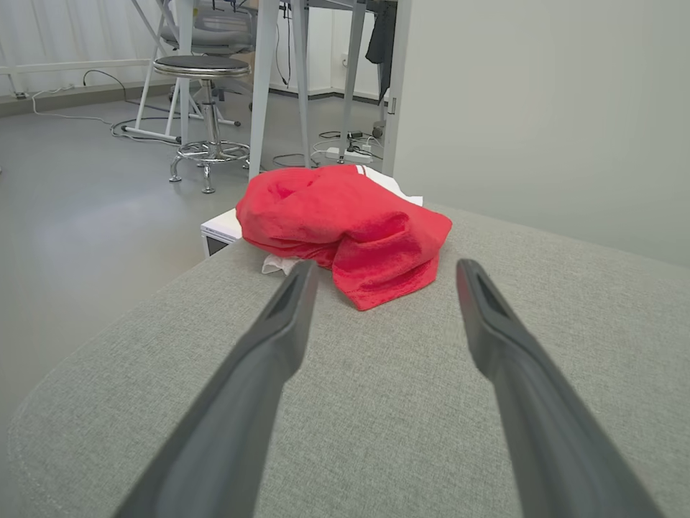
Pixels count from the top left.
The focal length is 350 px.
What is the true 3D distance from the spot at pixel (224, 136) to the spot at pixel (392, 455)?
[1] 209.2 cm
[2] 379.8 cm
1
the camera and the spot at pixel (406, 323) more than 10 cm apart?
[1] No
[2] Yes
2
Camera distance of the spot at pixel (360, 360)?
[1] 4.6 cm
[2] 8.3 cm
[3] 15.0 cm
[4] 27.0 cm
4
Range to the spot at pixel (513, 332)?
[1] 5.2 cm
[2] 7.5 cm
2
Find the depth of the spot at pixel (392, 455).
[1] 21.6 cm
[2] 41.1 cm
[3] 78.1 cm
1
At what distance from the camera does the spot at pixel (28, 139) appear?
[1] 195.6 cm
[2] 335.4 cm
1
